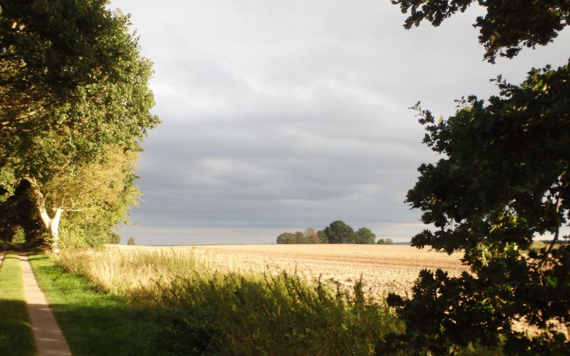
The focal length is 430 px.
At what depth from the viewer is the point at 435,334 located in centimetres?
356

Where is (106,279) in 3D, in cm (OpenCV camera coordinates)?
(-592, 337, 1439)

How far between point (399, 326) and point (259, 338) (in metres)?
2.31

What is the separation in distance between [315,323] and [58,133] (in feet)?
37.4

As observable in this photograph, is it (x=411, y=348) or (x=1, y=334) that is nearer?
(x=411, y=348)

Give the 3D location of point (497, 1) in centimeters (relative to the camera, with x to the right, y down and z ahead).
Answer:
(239, -199, 487)

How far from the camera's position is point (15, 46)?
33.7 ft

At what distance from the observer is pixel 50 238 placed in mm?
28359

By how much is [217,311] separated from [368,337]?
351 centimetres

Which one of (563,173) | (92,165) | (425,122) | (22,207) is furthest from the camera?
(22,207)

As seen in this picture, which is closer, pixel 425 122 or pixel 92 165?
pixel 425 122

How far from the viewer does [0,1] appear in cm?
947

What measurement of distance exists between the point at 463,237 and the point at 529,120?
101 cm

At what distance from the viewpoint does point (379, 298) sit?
10.5m

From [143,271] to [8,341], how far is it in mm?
7243

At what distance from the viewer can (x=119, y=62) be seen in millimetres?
11547

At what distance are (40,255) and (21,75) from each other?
22462mm

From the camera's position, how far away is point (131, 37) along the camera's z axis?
1459 cm

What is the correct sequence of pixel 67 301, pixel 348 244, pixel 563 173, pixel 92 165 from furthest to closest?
pixel 348 244 → pixel 92 165 → pixel 67 301 → pixel 563 173

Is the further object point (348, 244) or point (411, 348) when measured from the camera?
point (348, 244)

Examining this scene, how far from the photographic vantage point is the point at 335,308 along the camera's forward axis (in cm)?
739

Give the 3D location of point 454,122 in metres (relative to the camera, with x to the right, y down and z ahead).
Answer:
(1.44, -0.47, 3.67)

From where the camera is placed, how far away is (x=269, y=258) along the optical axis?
3612cm
